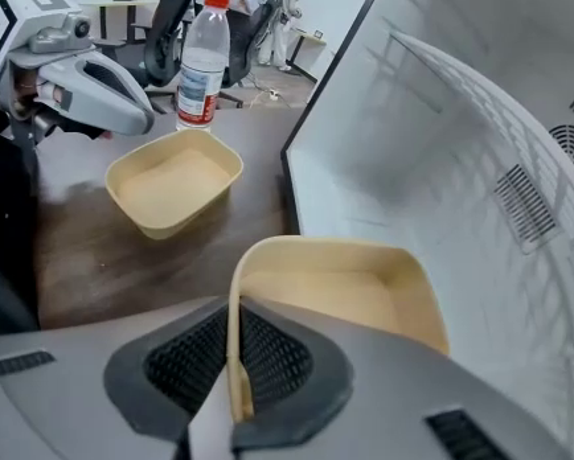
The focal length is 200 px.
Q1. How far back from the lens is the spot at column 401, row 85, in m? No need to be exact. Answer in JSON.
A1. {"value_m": 0.21}

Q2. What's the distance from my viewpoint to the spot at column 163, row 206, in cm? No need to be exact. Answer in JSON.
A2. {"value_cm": 22}

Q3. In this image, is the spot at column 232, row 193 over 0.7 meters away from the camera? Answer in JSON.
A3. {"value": false}

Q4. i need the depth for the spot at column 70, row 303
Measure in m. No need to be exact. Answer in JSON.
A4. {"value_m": 0.12}

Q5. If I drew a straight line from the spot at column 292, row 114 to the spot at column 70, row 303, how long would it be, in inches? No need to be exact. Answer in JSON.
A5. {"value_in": 23}

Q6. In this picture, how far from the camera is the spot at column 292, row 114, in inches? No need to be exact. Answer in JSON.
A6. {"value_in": 19}

